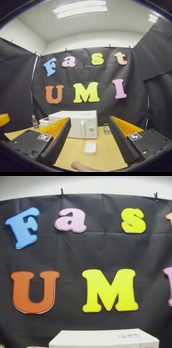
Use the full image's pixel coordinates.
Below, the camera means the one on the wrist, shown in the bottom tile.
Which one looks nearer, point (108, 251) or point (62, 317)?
point (62, 317)

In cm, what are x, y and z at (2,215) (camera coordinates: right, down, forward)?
(-63.9, -44.2, 119.4)

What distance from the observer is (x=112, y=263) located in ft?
3.558

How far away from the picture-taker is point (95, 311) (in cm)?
97.1

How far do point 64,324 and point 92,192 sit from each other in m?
1.158

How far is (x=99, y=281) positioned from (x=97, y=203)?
2.258 feet

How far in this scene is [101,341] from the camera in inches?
21.31

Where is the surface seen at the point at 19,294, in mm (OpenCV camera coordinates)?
(-410, 221, 972)

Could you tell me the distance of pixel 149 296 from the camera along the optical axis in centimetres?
99.6

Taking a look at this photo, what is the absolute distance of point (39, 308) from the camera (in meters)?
0.954

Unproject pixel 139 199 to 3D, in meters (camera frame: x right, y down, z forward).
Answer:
(0.450, -0.603, 1.297)

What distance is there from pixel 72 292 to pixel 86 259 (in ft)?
0.838

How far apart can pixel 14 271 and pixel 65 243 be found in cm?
39.6

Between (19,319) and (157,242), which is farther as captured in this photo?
(157,242)

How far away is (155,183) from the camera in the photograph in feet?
4.864

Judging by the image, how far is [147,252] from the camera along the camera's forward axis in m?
1.118

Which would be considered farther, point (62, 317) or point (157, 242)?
point (157, 242)

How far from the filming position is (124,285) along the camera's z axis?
1033 millimetres

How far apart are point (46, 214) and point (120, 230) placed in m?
0.551

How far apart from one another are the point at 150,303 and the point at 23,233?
99.3cm

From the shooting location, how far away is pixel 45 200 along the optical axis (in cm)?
126.2
